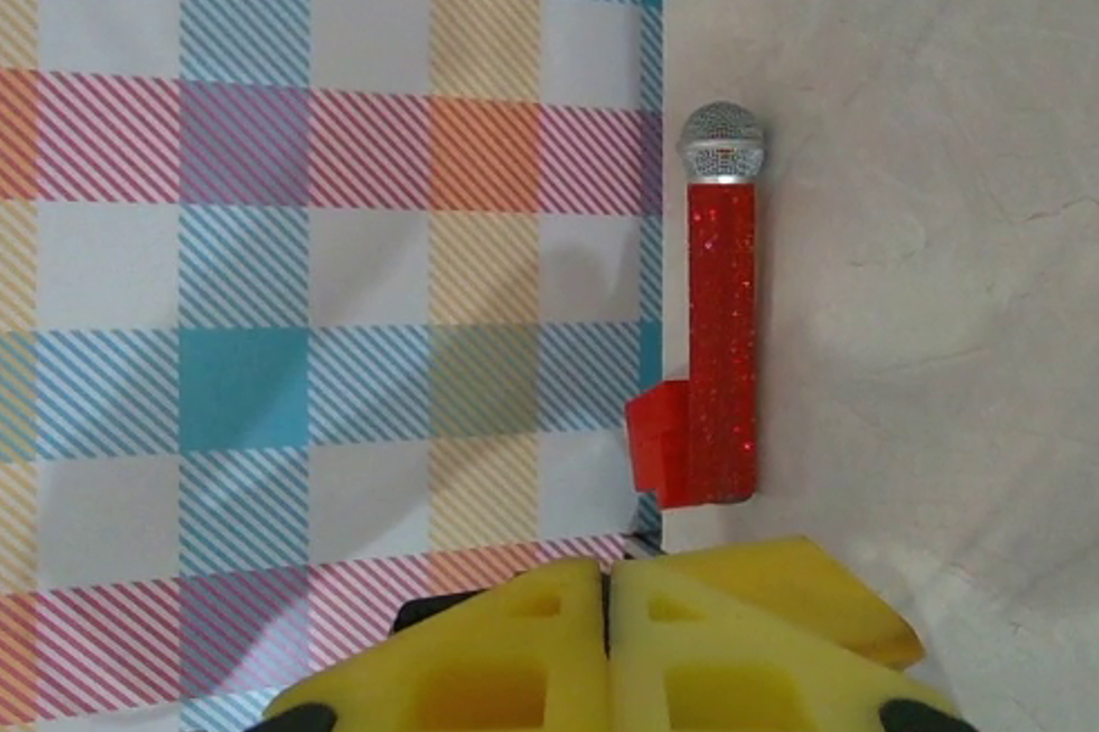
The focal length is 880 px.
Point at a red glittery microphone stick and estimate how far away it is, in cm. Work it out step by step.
Pixel: (724, 151)
Edges: (720, 104), (720, 502)
Size in pixels = 502 - 104 = 398 px
Real size ~ 23.2 cm
Distance = focal length * real size / size in pixels = 880 * 23.2 / 398 = 51.3 cm
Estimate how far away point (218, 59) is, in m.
0.625
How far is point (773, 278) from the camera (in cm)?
50.9
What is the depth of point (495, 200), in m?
0.692
